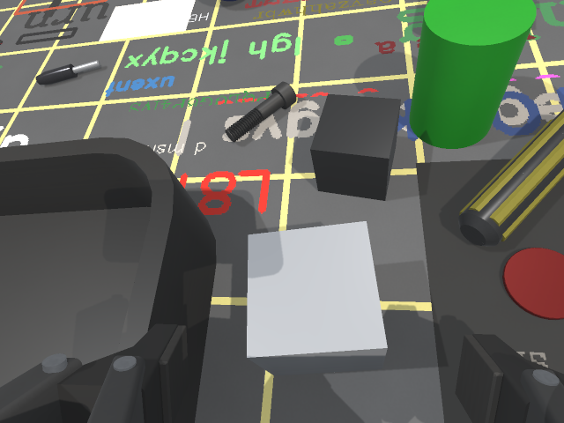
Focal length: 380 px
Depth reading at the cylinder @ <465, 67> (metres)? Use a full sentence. The cylinder @ <465, 67> has a depth from the camera of 0.133 m.
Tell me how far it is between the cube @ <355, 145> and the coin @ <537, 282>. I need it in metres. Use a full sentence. The distance from the cube @ <355, 145> to the coin @ <537, 282> is 0.080 m.
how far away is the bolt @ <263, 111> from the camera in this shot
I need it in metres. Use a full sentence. In this image, the depth of the bolt @ <263, 111> is roughly 0.190 m.
